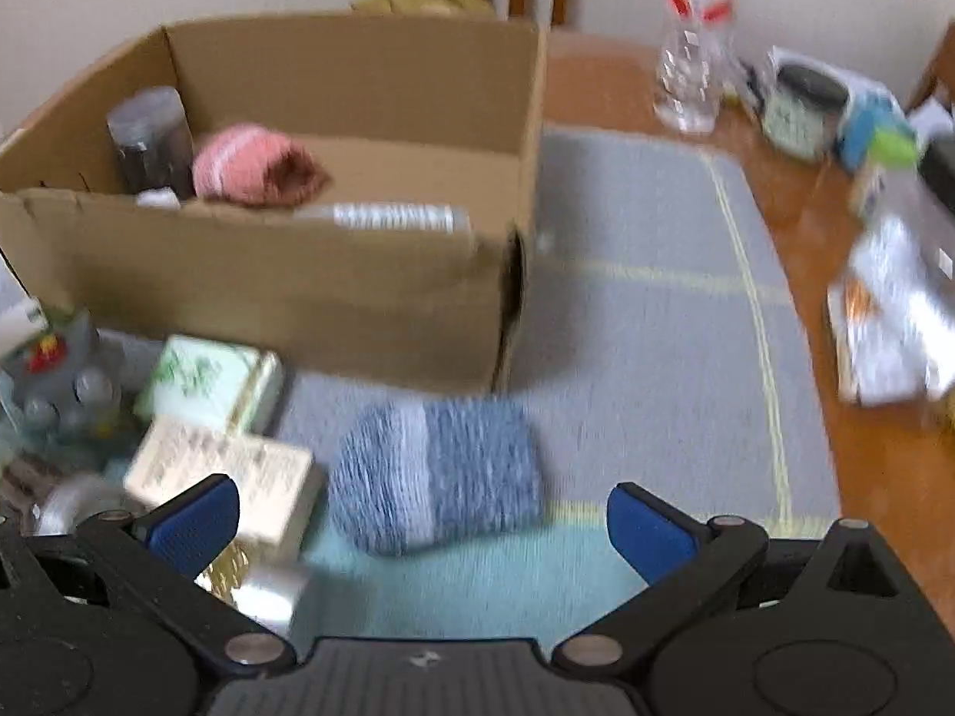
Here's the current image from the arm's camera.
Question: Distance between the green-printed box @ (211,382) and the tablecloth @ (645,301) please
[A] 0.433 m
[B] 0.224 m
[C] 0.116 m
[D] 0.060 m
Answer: [B] 0.224 m

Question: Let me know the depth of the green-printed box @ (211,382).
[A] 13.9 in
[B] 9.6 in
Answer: [B] 9.6 in

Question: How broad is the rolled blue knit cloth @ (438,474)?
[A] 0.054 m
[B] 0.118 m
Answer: [A] 0.054 m

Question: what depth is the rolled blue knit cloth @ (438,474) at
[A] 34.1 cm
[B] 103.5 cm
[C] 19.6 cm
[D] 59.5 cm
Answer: [C] 19.6 cm

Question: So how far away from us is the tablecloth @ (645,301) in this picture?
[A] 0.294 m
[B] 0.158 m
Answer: [A] 0.294 m

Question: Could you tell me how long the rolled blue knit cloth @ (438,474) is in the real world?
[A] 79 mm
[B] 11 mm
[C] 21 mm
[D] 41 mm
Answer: [A] 79 mm

